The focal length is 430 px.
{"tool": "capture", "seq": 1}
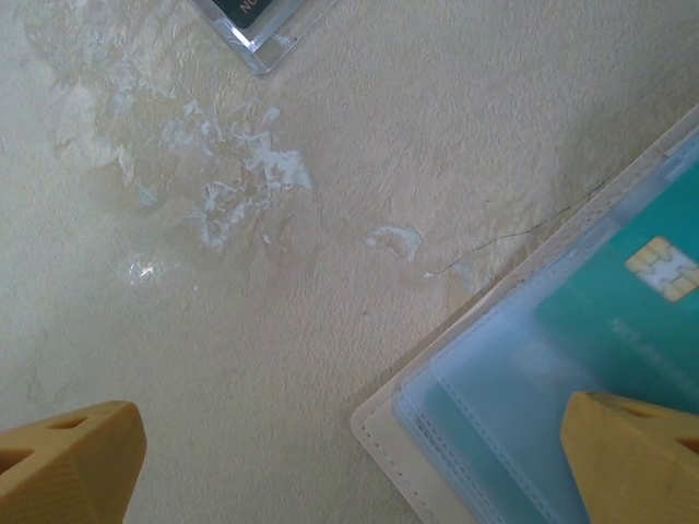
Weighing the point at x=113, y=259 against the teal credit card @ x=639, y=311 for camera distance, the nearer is the teal credit card @ x=639, y=311.
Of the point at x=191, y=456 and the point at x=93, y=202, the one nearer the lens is the point at x=191, y=456.
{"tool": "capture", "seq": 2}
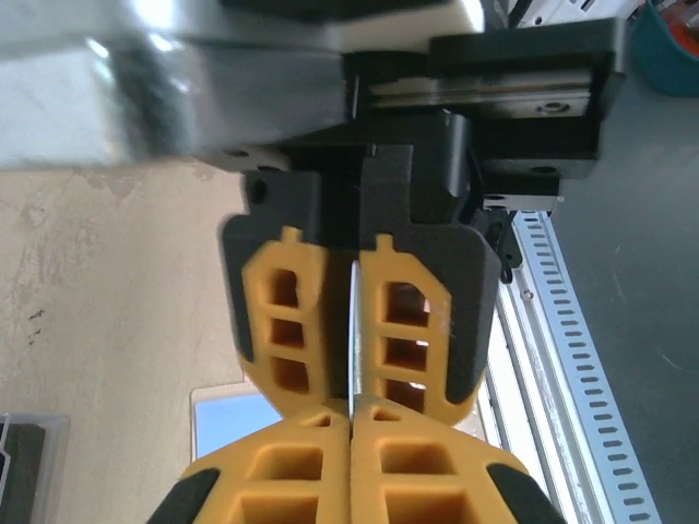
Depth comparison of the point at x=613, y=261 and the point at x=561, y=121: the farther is the point at x=613, y=261.
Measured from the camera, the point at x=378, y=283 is 3.6 inches away.
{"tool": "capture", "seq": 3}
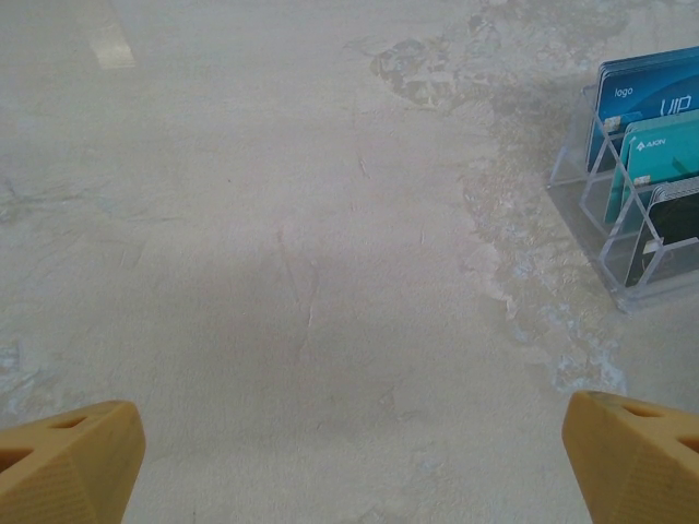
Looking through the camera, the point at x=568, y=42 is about 14.3 inches away.
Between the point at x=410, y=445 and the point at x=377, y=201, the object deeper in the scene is the point at x=377, y=201.
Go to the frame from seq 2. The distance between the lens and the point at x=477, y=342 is 3.5 inches.
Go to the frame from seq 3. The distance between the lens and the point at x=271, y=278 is 9.7 inches.
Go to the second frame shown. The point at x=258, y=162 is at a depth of 4.2 inches.
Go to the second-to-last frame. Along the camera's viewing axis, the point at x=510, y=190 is 4.7 inches out.
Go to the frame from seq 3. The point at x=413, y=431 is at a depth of 8.4 inches.
